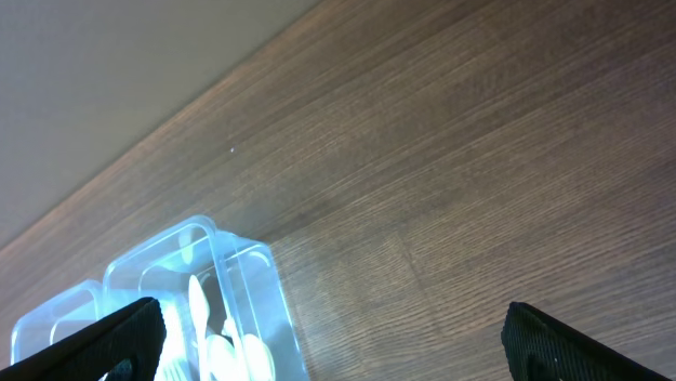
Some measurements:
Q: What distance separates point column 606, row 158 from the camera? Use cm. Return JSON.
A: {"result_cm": 27.2}
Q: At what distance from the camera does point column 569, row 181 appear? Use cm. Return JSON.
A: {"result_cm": 27.8}
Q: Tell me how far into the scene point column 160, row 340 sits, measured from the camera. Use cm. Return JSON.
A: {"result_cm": 9.4}
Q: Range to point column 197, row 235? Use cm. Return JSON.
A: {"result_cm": 33.0}
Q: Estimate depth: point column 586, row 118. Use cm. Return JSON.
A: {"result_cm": 28.3}
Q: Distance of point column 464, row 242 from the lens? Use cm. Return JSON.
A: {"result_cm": 29.7}
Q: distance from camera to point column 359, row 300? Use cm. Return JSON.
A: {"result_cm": 31.9}
